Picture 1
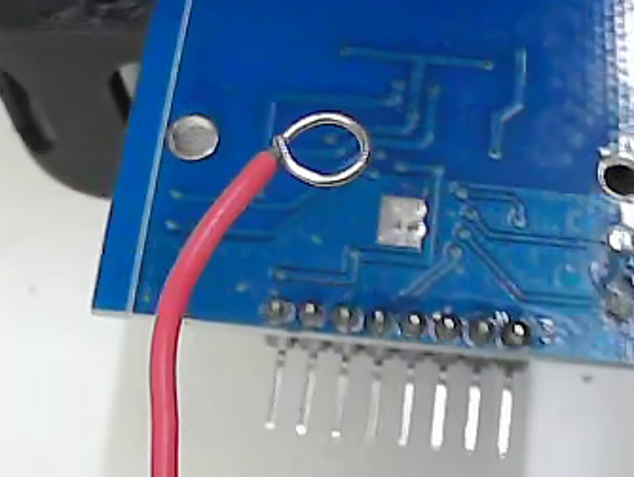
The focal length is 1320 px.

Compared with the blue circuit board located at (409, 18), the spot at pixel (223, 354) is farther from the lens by 5.3 cm.
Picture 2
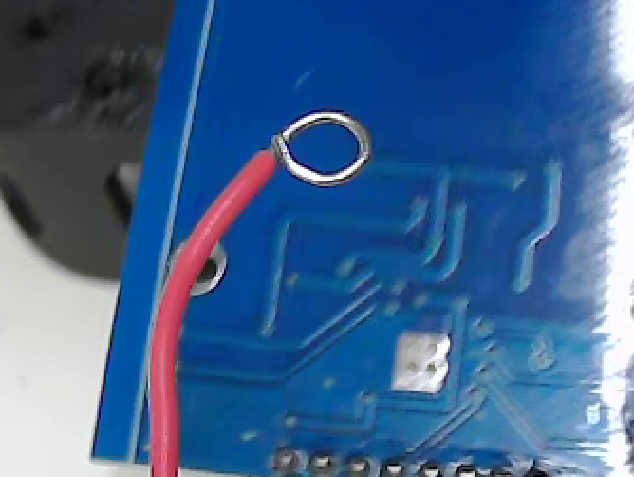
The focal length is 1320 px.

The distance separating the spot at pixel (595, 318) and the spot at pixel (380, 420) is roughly 3.7 cm.
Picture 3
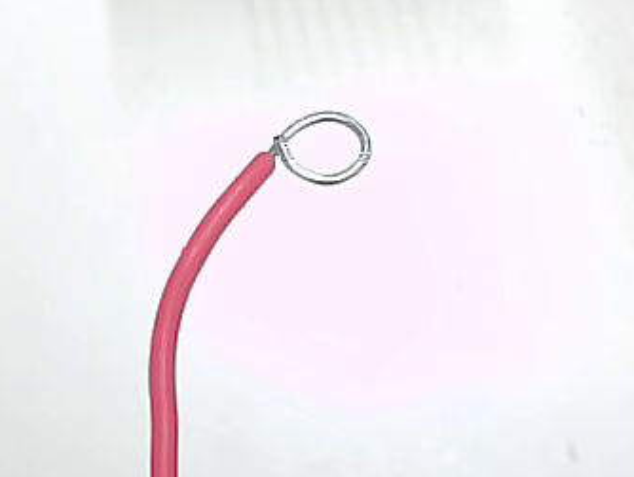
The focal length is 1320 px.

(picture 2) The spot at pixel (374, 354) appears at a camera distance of 19.9 cm.
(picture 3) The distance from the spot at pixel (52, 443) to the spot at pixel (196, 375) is 3.1 cm.
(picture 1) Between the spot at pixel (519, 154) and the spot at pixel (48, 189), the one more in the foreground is the spot at pixel (519, 154).
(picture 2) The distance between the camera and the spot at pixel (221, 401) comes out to 19.7 cm.
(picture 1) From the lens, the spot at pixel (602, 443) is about 26.8 cm away.
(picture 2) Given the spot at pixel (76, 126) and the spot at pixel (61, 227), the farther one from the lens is the spot at pixel (61, 227).
